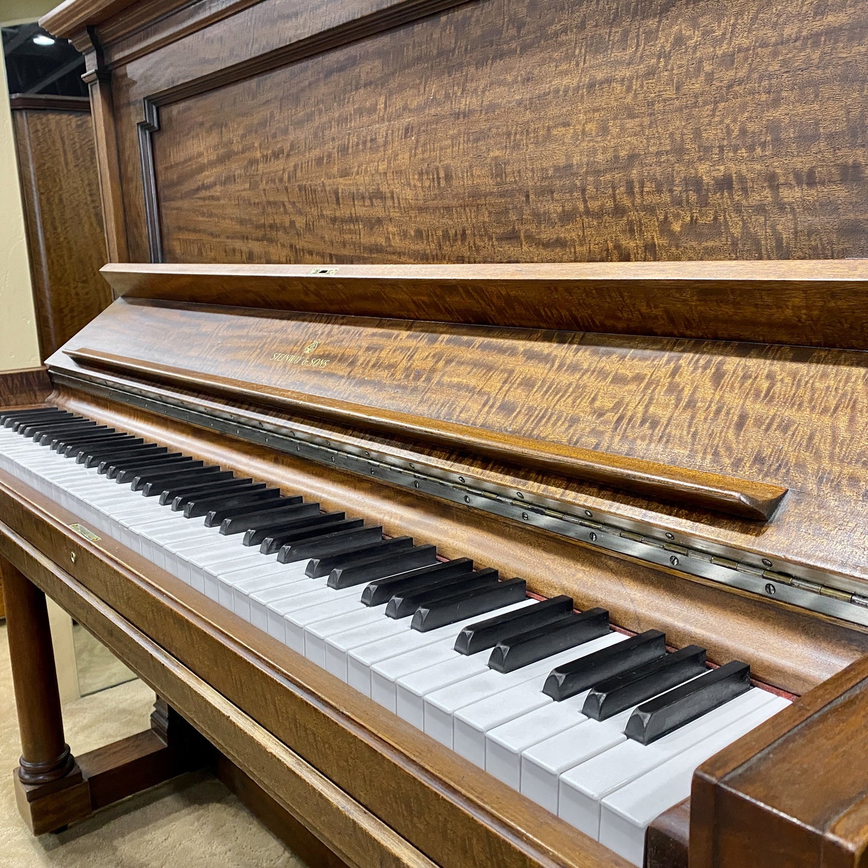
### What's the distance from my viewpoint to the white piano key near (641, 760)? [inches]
26.2 inches or so.

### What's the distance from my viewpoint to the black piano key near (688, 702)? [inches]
27.8 inches or so.

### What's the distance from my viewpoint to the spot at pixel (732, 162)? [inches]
35.0 inches or so.

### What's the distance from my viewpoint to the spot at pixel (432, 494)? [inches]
38.6 inches or so.

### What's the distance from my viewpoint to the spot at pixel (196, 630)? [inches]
35.7 inches or so.

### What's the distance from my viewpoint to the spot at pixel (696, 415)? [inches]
33.5 inches or so.

